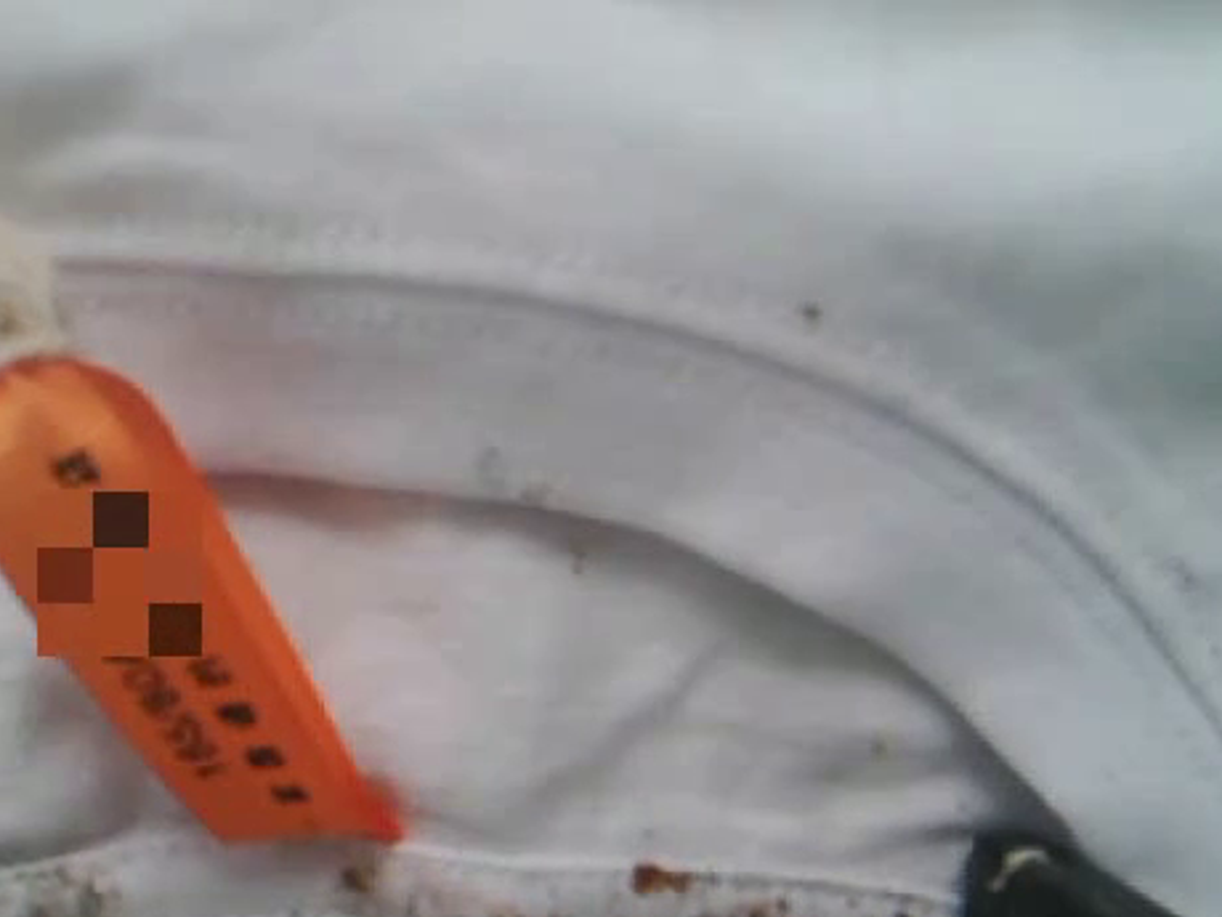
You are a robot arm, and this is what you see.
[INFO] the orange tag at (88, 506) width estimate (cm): 1.6
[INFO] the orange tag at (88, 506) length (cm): 4.7
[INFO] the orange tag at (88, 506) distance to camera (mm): 100
